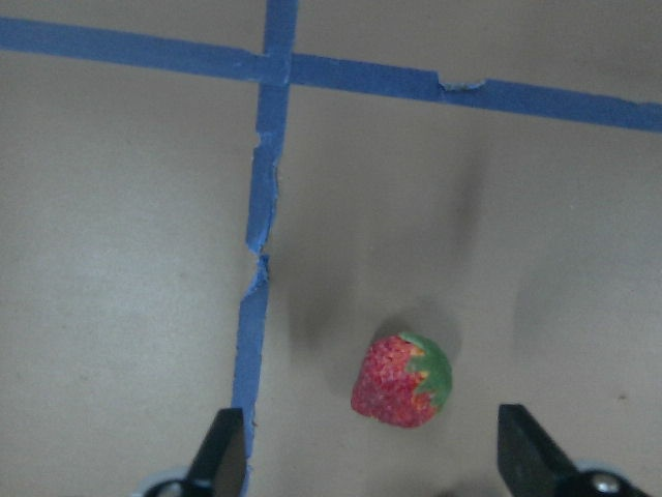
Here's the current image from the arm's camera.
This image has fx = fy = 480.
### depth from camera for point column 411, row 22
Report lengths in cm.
Close to 15.6 cm.

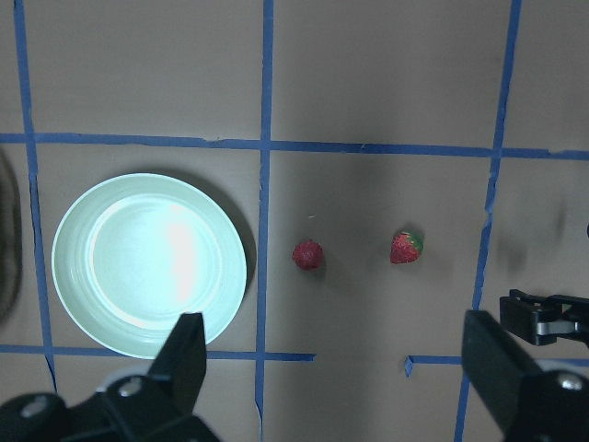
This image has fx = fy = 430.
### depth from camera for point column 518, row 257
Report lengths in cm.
Close to 46.5 cm.

